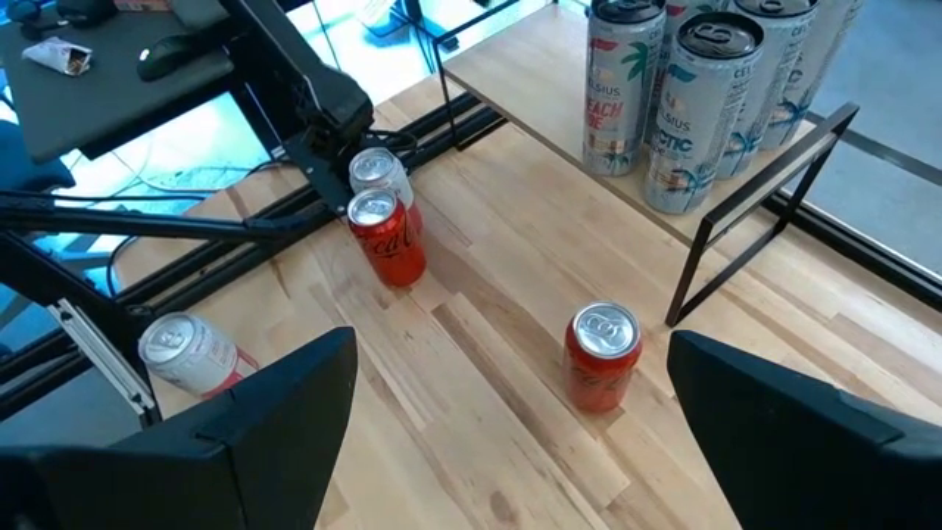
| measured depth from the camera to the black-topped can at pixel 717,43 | 31.2 cm |
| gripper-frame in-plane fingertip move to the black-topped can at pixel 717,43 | right 14.5 cm and up 8.3 cm |
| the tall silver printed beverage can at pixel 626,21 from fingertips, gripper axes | right 9.6 cm, up 10.1 cm and forward 29.4 cm |
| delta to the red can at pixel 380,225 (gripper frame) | left 11.8 cm, down 8.5 cm and forward 39.5 cm |
